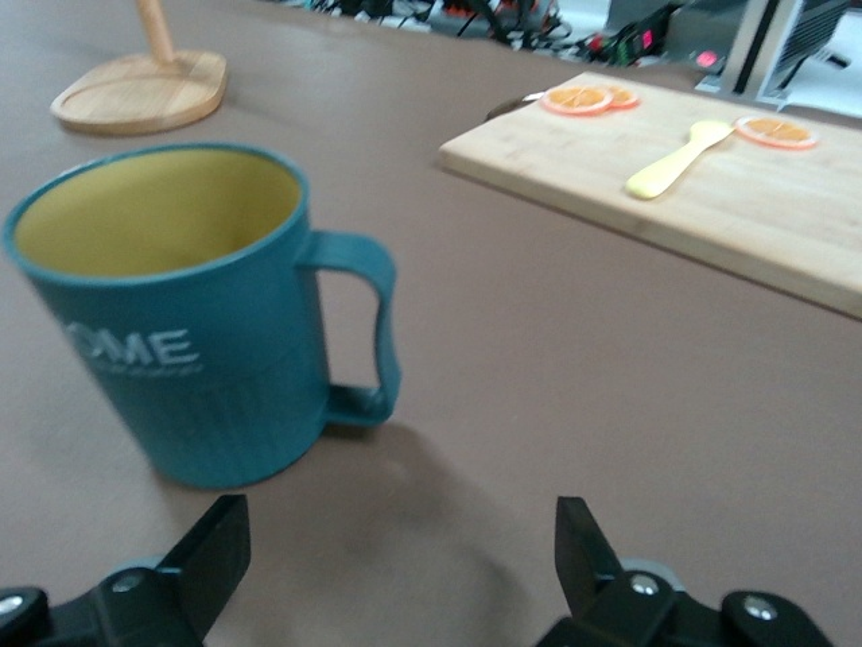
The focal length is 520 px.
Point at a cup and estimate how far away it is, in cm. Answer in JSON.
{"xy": [175, 256], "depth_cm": 20.1}
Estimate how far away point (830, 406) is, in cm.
22.2
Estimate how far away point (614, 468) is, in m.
0.198
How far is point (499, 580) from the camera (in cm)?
16.7
